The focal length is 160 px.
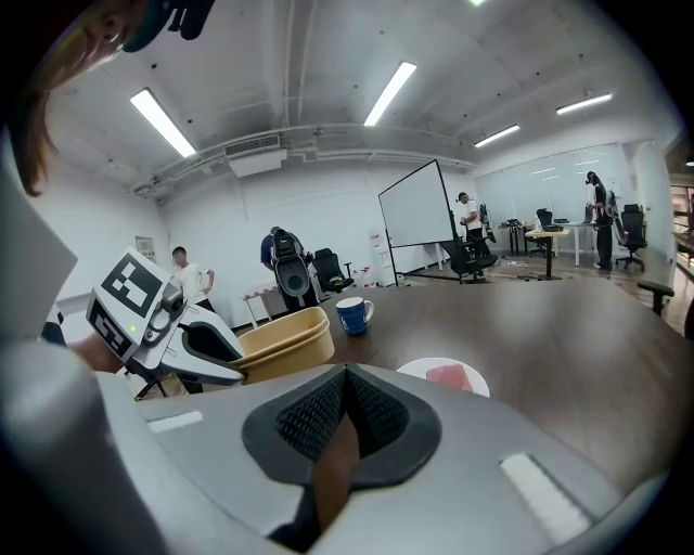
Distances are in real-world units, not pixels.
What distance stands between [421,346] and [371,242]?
3435 mm

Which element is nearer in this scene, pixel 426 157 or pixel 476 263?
pixel 476 263

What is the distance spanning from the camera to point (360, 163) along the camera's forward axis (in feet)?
11.228

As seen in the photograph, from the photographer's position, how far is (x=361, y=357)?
1.161 ft

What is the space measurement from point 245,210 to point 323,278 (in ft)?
6.868

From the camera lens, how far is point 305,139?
8.075ft

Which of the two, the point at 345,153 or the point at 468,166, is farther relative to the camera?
the point at 468,166

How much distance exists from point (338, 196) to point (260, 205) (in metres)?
1.646

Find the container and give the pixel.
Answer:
(285, 345)

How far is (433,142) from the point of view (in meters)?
3.516

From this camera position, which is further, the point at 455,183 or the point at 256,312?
the point at 455,183

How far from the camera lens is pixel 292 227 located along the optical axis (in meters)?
3.137

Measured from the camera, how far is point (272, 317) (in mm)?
3240

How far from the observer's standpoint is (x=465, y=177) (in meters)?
4.249

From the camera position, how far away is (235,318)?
9.613ft

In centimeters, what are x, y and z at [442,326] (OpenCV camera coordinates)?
(24.7, 12.4, 38.0)

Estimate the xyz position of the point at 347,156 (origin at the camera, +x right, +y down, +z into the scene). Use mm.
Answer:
(7, -2532, 2932)
